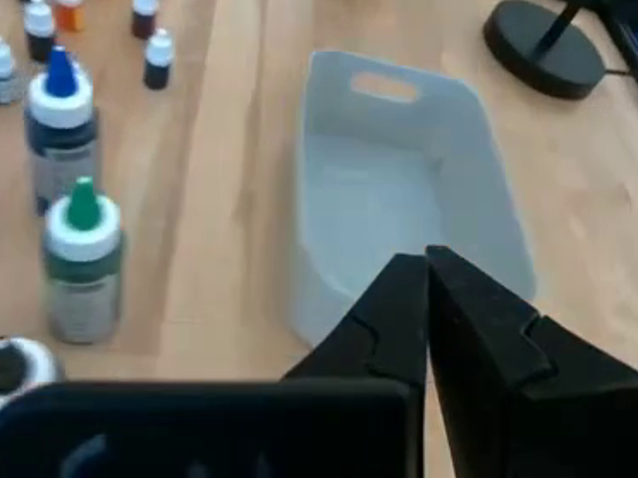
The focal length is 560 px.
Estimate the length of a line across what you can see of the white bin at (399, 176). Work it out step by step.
True size ≈ 14.8 cm
Edge pixels: (297, 202), (497, 159)
Size in pixels = √((497 − 297)² + (202 − 159)²) = 205 px
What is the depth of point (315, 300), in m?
0.30
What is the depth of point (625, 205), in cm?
57.5
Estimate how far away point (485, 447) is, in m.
0.07
